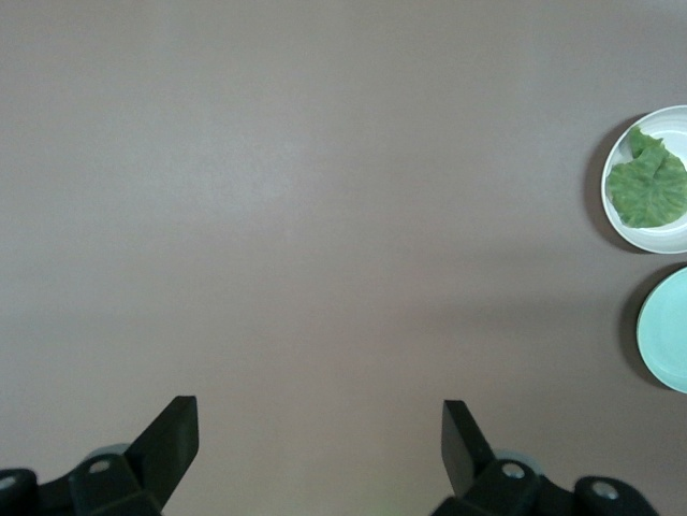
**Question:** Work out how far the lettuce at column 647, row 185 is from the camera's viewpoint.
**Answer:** 571 mm

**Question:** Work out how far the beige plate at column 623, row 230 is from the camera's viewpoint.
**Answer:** 577 mm

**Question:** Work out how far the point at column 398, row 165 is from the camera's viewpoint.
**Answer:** 600 mm

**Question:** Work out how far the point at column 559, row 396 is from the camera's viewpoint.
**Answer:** 632 mm

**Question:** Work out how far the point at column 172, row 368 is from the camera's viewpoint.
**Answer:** 662 mm

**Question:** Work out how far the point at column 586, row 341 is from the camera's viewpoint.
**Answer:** 619 mm

